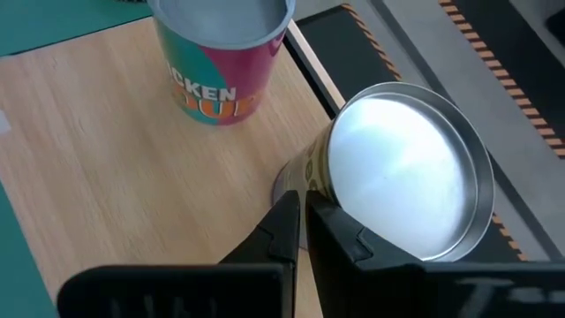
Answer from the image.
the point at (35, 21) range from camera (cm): 22
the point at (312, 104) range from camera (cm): 20
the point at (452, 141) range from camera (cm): 13
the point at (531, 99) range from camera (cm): 133
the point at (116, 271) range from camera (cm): 4
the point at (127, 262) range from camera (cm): 16
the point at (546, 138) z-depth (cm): 129
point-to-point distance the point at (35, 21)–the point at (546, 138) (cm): 175
